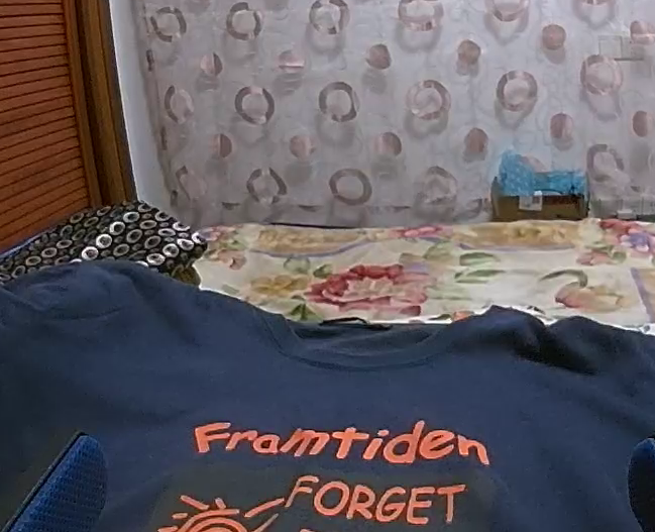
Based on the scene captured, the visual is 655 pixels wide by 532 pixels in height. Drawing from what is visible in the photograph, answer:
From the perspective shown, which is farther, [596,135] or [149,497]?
[596,135]

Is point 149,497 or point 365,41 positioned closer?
point 149,497

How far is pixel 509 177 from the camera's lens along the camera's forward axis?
2.06 m

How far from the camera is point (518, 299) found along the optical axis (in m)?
1.16

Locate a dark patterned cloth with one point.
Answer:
[90, 243]

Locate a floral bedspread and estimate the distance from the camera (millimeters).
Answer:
[453,269], 1323 millimeters

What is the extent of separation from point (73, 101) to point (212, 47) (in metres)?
0.96

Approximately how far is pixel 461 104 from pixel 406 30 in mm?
318

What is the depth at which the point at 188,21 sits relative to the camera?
7.096 feet

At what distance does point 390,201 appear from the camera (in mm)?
2232

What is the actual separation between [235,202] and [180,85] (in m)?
0.49

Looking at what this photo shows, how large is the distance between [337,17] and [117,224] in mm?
1696

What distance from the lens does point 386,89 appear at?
210.6 centimetres

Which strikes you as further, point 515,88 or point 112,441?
point 515,88

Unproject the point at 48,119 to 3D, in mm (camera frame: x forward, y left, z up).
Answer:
(1249, 609, 315)

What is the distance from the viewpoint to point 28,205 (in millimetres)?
1197

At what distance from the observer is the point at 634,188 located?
2006mm

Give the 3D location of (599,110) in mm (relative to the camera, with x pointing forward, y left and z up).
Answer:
(1967, -930, 533)

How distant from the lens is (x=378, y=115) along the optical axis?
2.14 m
